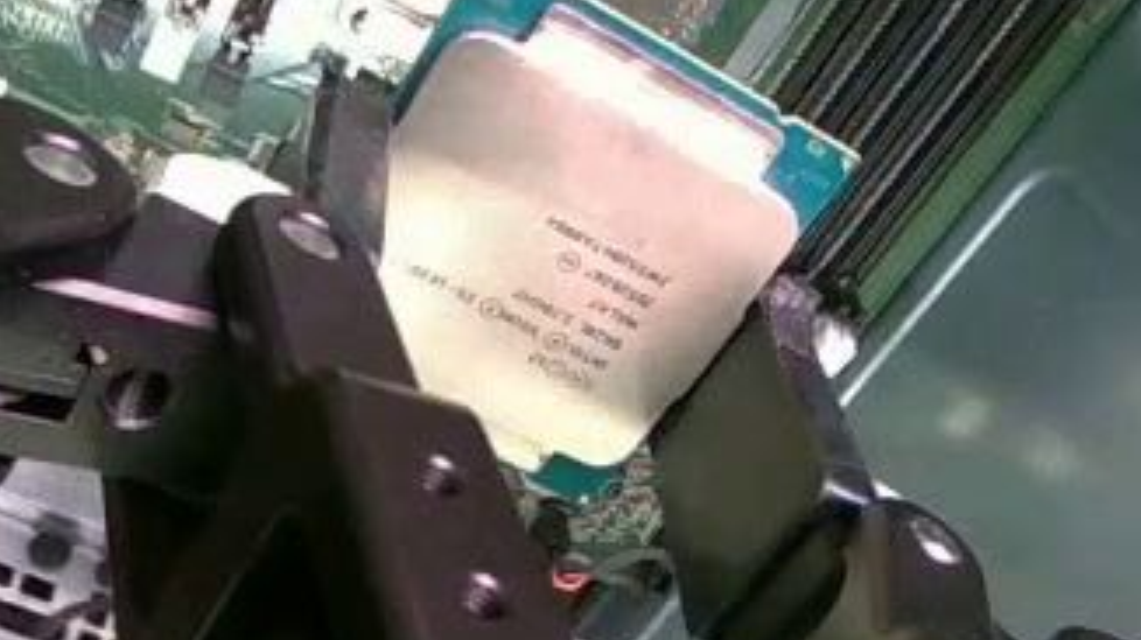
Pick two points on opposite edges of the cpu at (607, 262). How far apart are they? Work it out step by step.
Actual size: about 4.2 cm
Edge pixels: (391, 132), (727, 334)
Size in pixels = sqrt((727 - 391)^2 + (334 - 132)^2) = 392 px
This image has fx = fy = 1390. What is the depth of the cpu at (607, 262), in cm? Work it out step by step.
Distance from the camera = focal length * actual size / size in pixels = 1390 * 4.2 / 392 = 14.9 cm
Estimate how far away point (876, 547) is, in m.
0.118
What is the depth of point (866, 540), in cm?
12.0
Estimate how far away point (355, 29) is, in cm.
24.6
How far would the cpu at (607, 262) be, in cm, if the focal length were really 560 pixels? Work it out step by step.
Distance from the camera = focal length * actual size / size in pixels = 560 * 4.2 / 392 = 6.0 cm
